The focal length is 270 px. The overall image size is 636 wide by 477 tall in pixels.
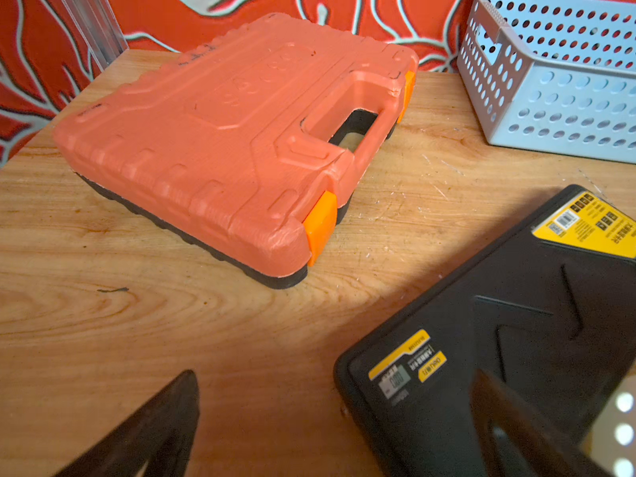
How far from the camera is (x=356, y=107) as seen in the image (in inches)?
9.56

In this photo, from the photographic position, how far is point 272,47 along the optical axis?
0.25 m

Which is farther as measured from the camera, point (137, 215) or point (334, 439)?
point (137, 215)

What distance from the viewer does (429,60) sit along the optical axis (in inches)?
14.77

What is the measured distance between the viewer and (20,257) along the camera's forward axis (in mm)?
188

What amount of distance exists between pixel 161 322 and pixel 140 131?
0.11 meters

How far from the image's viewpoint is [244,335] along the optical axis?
159 millimetres

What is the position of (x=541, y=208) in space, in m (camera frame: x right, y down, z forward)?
(0.171, -0.021, 0.195)

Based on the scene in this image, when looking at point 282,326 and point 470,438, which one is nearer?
point 470,438

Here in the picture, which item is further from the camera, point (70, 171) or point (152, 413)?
point (70, 171)

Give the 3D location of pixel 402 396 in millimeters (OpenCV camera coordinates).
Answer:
(39, 69, 124)

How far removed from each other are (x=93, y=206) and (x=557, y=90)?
387 mm

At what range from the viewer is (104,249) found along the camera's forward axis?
0.627 ft

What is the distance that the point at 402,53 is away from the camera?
0.25 meters

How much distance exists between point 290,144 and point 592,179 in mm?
294

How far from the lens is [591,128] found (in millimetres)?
234

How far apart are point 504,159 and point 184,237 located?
0.965 feet

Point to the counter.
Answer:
(70,330)
